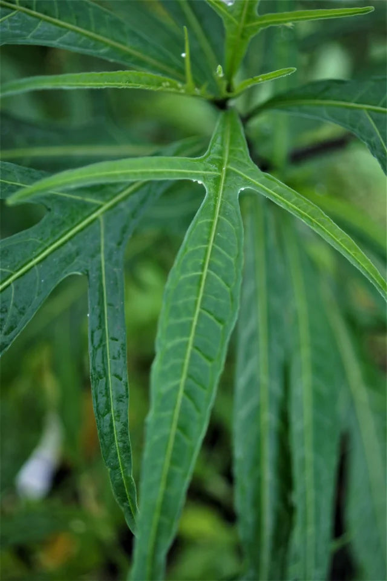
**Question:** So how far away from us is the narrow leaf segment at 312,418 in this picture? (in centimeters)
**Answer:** 30.7 cm

